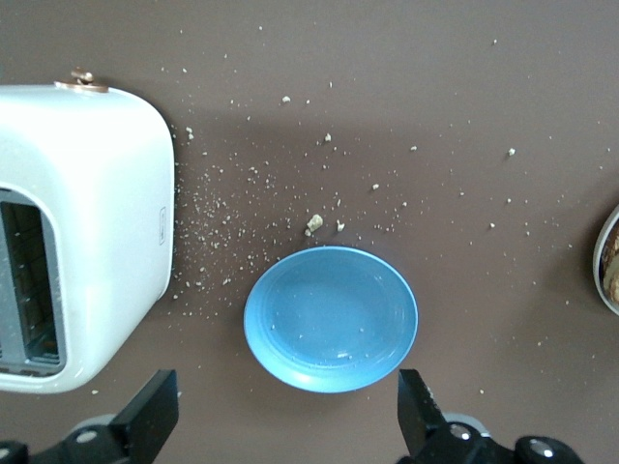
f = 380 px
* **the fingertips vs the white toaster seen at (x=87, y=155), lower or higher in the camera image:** lower
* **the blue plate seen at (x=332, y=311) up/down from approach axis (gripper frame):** 5 cm down
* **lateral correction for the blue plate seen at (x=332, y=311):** right
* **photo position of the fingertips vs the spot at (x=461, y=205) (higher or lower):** lower
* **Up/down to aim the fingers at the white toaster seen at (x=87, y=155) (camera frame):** up
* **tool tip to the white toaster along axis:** 8 cm
